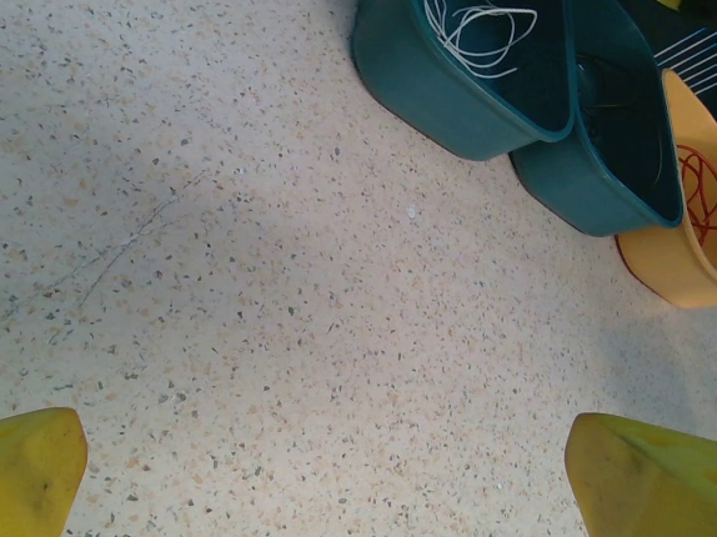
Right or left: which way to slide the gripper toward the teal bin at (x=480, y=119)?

The lateral correction needed for the teal bin at (x=480, y=119) is to the right.

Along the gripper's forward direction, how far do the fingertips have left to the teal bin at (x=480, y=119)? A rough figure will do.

The fingertips would come level with the teal bin at (x=480, y=119) after a forward move of 0.25 m.

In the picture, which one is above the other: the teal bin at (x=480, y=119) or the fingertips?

The teal bin at (x=480, y=119) appears above the fingertips in the picture.

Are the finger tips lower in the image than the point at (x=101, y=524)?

No.

